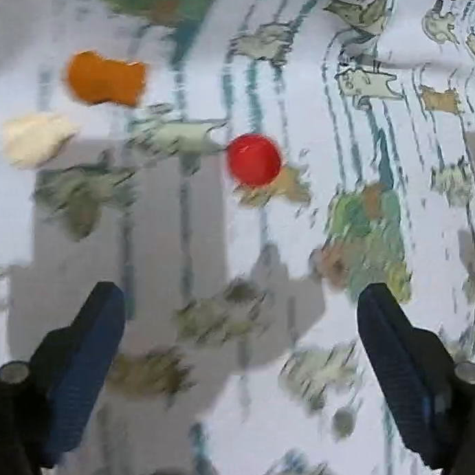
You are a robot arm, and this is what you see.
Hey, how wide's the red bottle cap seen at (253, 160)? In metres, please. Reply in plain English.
The true width of the red bottle cap seen at (253, 160) is 0.029 metres.
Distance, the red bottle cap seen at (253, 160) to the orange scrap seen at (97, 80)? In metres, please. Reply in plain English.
The segment joining the red bottle cap seen at (253, 160) and the orange scrap seen at (97, 80) has a length of 0.095 metres.
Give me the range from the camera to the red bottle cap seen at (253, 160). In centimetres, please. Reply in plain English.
The z-distance from the camera to the red bottle cap seen at (253, 160) is 22.8 centimetres.
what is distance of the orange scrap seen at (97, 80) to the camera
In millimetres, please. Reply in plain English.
Seen from the camera, the orange scrap seen at (97, 80) lies at a depth of 211 millimetres.
